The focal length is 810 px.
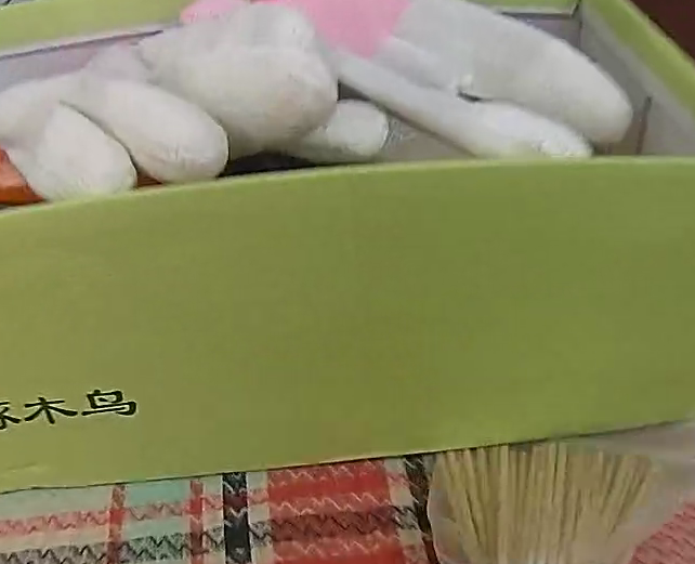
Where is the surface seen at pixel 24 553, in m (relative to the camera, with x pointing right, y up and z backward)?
(-0.089, -0.067, -0.194)

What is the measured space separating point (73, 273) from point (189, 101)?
0.043 m

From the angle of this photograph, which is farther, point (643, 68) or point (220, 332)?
point (643, 68)

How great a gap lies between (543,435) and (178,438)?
0.098 m

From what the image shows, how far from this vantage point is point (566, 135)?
0.176m

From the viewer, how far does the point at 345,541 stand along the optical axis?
19.4cm

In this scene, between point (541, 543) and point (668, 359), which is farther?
point (668, 359)

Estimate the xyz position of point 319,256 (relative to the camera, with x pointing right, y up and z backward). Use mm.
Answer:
(-6, 5, -168)

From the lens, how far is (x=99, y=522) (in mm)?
201

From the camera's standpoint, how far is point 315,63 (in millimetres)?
158

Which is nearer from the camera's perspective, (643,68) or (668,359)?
(668,359)

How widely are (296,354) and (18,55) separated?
0.189 meters

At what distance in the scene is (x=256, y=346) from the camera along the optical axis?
182 mm

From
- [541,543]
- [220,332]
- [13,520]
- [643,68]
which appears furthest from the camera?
[643,68]

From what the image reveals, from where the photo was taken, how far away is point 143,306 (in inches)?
6.79

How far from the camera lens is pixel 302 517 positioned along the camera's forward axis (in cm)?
20.0

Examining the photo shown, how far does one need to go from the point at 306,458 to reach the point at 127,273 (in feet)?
0.243

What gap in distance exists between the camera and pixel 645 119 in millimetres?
232

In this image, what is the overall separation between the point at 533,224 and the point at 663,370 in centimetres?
6.5

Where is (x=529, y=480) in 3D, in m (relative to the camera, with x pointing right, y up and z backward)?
(0.039, -0.043, -0.166)

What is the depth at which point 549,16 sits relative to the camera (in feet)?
0.958

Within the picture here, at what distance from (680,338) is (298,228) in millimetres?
101

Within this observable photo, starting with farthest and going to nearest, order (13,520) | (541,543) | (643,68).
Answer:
(643,68)
(13,520)
(541,543)
